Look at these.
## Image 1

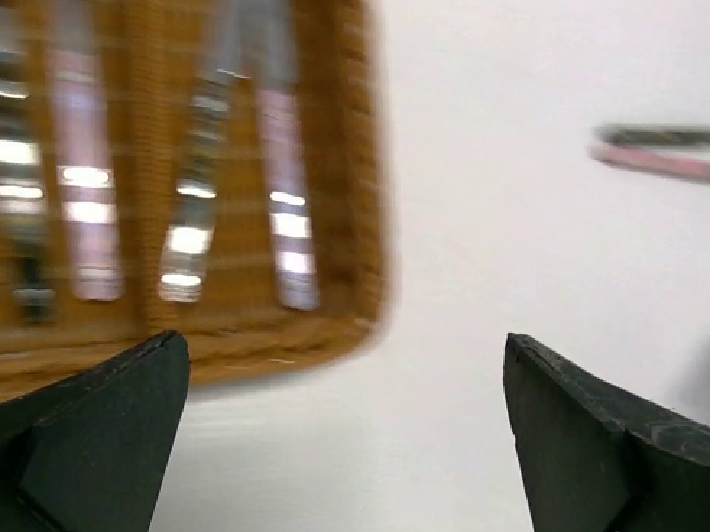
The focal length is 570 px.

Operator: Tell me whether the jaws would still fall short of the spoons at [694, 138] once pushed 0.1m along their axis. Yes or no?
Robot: Yes.
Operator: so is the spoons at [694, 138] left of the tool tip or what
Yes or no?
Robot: No.
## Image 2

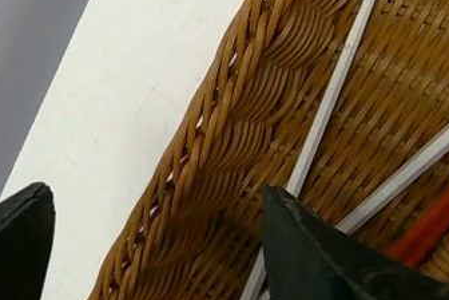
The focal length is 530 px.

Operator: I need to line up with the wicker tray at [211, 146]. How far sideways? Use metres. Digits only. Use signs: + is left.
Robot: -0.02
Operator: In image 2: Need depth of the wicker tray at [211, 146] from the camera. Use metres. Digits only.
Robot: 0.21
